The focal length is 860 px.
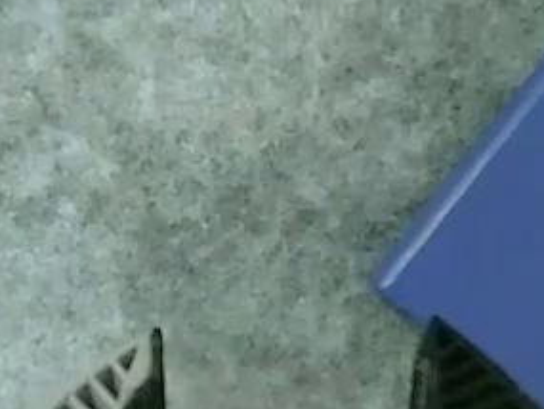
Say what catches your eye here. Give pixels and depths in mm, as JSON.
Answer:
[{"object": "dark blue triangle", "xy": [506, 234], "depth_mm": 134}]

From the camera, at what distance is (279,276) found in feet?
0.46

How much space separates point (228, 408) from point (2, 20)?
70 millimetres

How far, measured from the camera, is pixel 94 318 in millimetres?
135

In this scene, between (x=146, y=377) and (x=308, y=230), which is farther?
(x=308, y=230)

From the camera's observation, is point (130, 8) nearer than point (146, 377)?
No

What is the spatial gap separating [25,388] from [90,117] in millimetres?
44

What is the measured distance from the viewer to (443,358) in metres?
0.12

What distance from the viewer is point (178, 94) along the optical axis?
0.444 feet

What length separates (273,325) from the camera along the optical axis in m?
0.14

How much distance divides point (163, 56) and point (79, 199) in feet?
0.08

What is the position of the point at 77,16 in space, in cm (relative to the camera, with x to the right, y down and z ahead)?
(-3.0, -2.9, 13.3)

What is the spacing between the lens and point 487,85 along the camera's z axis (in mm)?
141

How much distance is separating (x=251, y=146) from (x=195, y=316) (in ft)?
0.09

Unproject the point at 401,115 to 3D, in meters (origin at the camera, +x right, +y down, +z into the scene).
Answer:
(0.021, -0.014, 0.140)

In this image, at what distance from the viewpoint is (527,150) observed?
5.23 inches

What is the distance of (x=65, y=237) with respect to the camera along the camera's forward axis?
5.26 inches
